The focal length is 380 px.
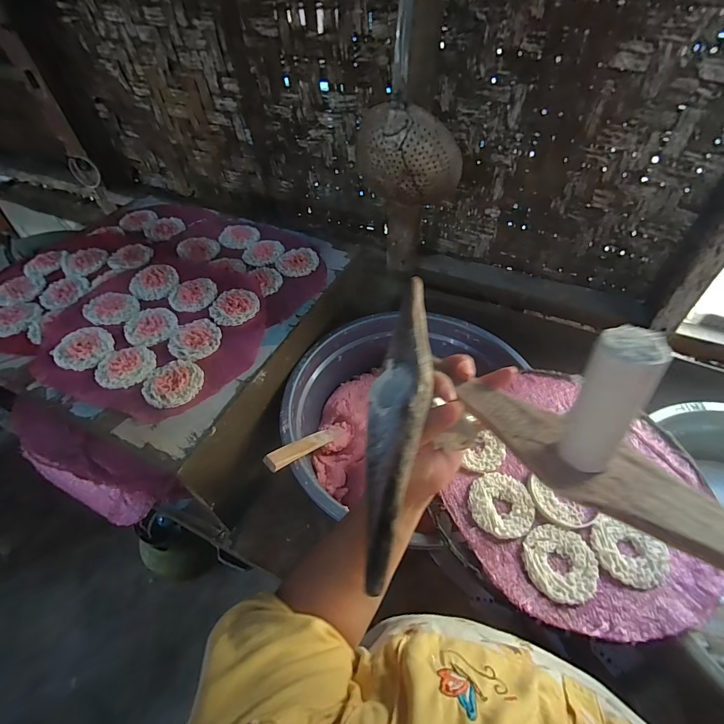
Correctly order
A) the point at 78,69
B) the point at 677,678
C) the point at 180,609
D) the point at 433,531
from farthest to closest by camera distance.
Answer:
the point at 180,609 → the point at 78,69 → the point at 677,678 → the point at 433,531

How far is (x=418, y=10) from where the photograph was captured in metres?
0.517

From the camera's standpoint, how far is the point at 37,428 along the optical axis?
719mm

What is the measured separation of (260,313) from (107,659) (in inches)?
46.09

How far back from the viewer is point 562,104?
0.630 meters

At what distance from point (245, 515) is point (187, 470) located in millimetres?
215

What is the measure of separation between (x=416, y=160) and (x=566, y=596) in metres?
0.608

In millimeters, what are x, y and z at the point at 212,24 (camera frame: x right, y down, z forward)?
(-296, -667, 743)

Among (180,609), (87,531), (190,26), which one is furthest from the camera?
(87,531)

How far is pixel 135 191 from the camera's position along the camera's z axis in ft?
3.788

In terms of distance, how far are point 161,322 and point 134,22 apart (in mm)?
704

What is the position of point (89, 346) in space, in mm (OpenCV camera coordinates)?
(-413, -24, 570)

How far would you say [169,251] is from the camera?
738 millimetres

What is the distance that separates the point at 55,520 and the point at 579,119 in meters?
1.873

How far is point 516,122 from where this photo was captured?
2.217 feet

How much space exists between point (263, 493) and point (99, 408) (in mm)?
285

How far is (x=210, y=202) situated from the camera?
1.101m

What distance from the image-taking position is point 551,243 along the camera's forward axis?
0.790 meters

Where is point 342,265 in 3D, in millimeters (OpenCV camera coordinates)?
(-38, -182, 712)

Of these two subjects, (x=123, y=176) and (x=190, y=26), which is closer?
(x=190, y=26)

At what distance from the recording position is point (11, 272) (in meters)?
0.713

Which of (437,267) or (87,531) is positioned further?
(87,531)

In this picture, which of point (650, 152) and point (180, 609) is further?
point (180, 609)
